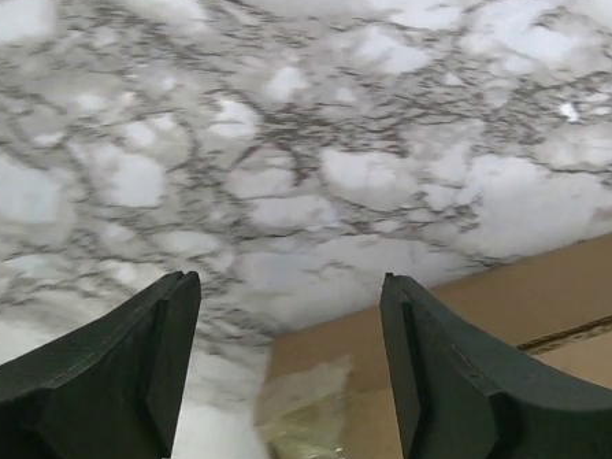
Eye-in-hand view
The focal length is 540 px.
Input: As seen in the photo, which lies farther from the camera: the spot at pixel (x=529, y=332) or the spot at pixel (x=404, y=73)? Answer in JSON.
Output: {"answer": "spot at pixel (x=404, y=73)"}
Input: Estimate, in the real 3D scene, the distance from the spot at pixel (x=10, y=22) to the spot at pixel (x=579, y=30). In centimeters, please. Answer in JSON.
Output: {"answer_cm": 21.4}
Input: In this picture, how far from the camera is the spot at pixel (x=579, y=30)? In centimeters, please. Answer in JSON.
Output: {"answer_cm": 20.3}
